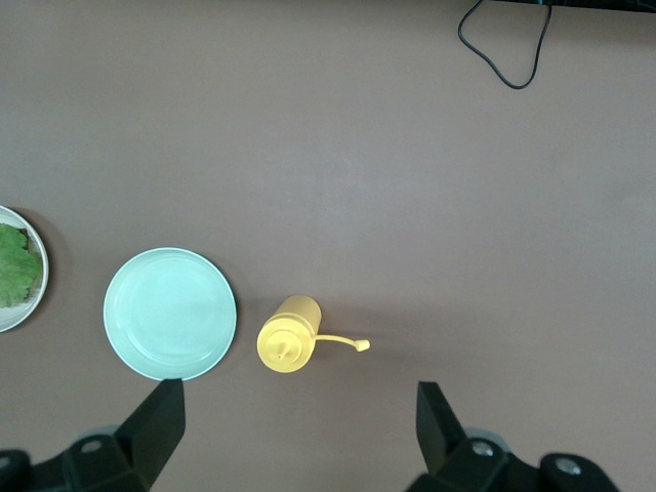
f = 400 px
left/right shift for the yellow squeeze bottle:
3 cm to the left
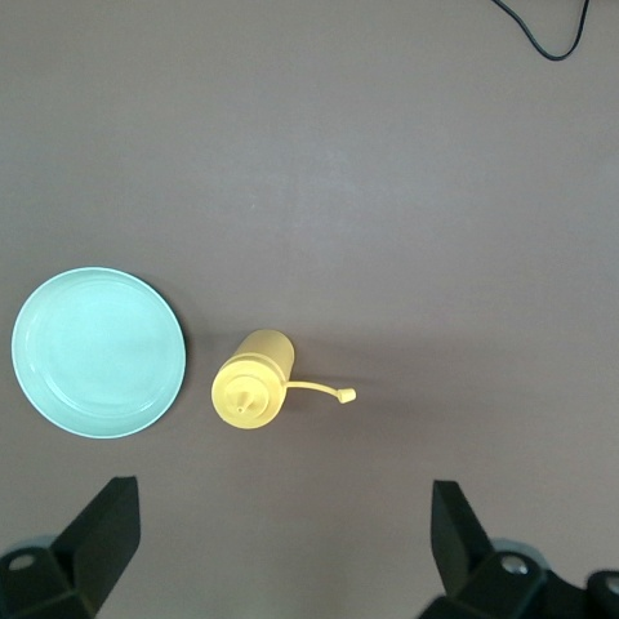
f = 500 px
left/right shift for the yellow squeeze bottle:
5 cm to the left
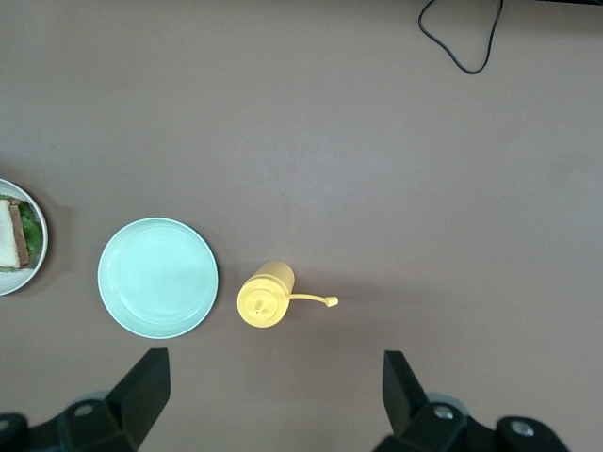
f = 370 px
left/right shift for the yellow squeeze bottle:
4 cm to the left
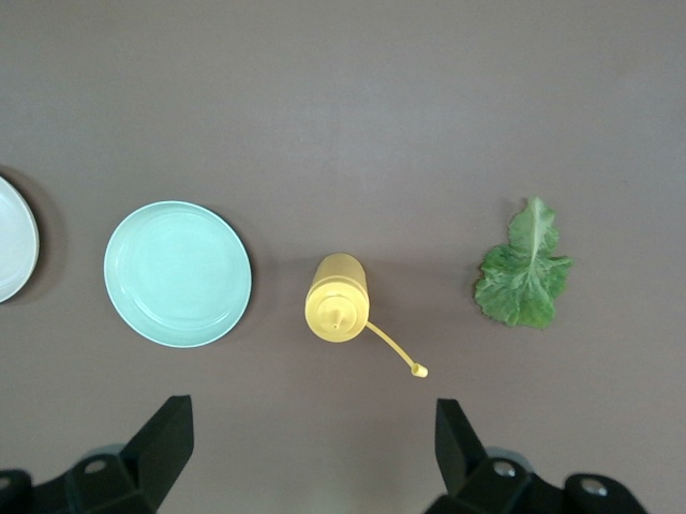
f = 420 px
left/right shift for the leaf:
24 cm to the right
